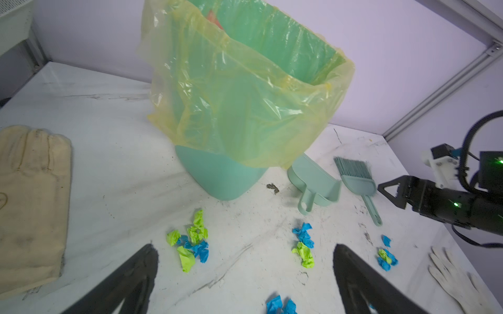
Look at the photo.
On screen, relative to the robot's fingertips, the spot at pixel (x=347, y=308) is lower.
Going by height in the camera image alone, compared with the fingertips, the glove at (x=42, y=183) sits higher.
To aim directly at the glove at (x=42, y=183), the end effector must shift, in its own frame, down.
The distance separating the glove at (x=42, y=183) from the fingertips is 35.8 cm.
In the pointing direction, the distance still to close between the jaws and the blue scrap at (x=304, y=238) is 17.8 cm.
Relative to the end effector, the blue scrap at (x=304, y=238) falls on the right.
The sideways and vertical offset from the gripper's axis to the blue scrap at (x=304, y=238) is 11.6 cm to the right and 20.4 cm down.
